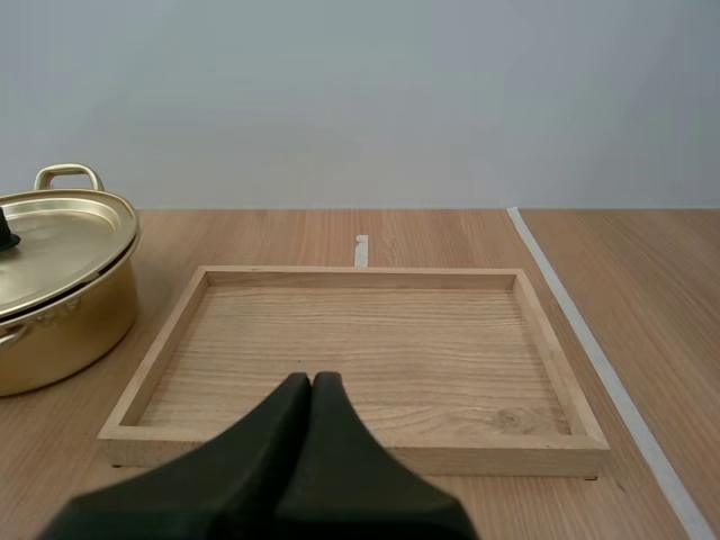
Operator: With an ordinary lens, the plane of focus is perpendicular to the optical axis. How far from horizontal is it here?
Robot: 55°
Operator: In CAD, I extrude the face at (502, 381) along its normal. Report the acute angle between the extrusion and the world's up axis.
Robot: 1°
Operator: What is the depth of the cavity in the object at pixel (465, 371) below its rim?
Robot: 1.5 cm
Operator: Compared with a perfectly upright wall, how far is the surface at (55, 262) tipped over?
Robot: 82°
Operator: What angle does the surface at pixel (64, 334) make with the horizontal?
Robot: 77°
